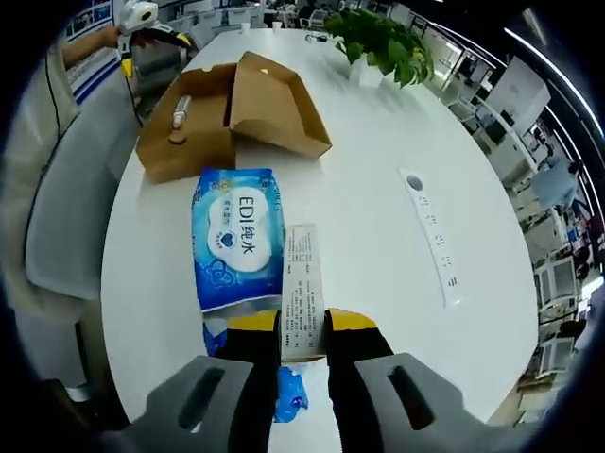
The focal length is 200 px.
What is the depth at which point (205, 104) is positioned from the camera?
380 millimetres

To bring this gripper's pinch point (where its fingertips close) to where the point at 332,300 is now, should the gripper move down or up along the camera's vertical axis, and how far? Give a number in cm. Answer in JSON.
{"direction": "down", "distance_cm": 4.4}

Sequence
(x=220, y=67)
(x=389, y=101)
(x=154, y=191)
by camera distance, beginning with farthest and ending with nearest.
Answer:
(x=389, y=101) > (x=220, y=67) > (x=154, y=191)

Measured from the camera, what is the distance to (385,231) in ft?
0.97

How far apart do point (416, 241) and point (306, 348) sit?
28.1 cm

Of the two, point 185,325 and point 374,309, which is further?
point 374,309

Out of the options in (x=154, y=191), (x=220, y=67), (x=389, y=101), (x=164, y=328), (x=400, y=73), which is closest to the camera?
(x=164, y=328)

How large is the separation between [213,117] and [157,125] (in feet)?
0.44

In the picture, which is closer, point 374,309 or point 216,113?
point 374,309

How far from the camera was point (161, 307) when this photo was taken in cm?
19.9

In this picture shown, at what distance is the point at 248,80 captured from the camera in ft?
1.05

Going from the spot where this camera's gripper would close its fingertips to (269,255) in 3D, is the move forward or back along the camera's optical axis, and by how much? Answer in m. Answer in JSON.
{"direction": "forward", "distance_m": 0.089}

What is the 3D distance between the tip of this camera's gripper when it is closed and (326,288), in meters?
0.12

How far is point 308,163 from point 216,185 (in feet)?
0.53

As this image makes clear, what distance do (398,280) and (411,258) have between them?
48 mm

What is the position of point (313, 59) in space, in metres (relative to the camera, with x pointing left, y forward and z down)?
(-0.040, 0.608, -0.665)

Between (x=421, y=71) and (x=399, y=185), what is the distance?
1.511 feet

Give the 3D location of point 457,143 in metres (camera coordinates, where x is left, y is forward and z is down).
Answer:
(-0.532, 0.498, -0.276)

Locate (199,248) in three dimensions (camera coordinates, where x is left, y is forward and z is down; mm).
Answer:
(117, 203, 29)

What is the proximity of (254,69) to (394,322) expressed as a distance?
58.9 centimetres

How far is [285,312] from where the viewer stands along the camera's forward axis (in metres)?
0.11

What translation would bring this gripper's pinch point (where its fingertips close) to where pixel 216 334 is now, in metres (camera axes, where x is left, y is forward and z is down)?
(0.100, 0.041, 0.060)

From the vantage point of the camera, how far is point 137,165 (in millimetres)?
285

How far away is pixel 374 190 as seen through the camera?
1.083 feet

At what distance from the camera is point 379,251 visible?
0.919 feet

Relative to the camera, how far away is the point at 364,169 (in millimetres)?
349

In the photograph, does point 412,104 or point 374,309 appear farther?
point 412,104
